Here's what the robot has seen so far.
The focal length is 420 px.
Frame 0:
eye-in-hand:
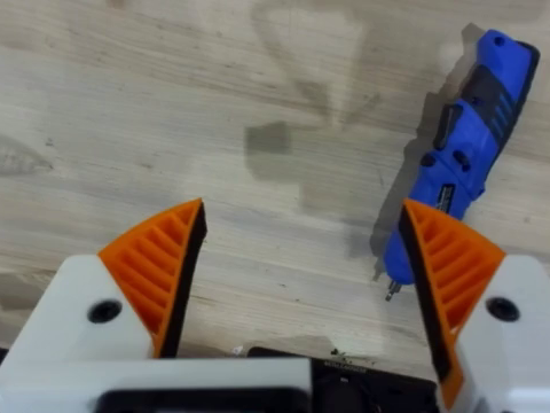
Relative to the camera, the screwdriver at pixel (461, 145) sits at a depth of 0.302 meters.
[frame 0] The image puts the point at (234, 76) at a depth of 0.332 meters.
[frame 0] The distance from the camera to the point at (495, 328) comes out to 0.103 meters.
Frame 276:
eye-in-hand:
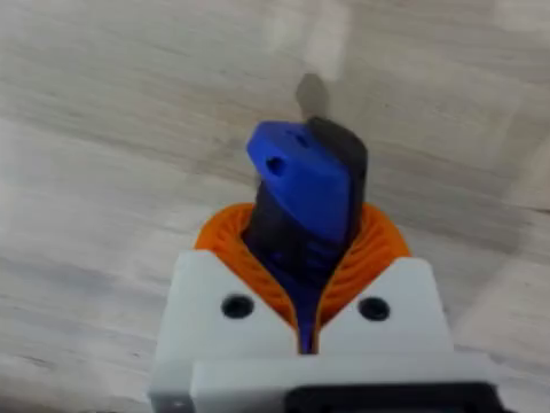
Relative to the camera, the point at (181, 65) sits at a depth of 0.204 meters.
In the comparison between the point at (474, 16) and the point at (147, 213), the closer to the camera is the point at (474, 16).
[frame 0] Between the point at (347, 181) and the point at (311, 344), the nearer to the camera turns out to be the point at (347, 181).
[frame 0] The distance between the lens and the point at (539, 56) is 0.283 meters.
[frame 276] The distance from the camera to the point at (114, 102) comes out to 0.218 meters.
